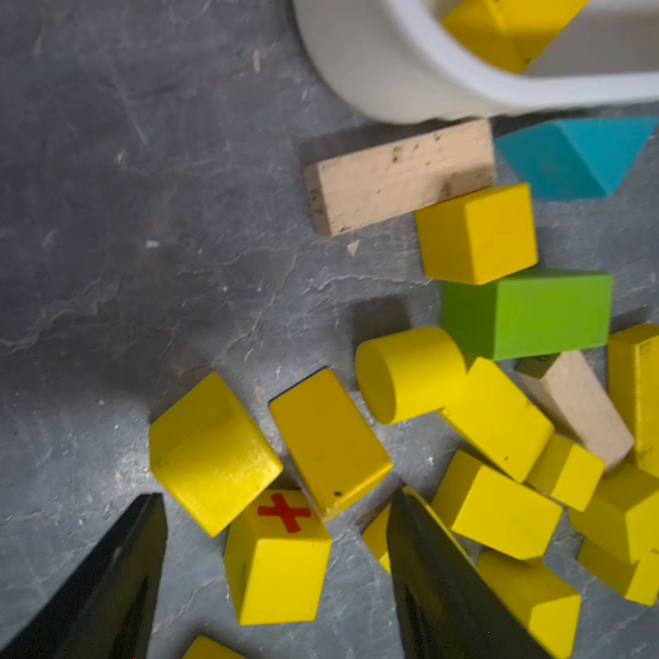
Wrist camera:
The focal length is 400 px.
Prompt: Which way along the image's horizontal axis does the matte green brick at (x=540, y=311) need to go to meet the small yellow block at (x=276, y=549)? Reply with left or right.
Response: Left.

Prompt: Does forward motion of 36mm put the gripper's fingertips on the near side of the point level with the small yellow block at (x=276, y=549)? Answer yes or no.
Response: No.

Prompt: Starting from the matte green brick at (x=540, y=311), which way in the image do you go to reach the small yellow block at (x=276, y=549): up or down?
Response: Down.

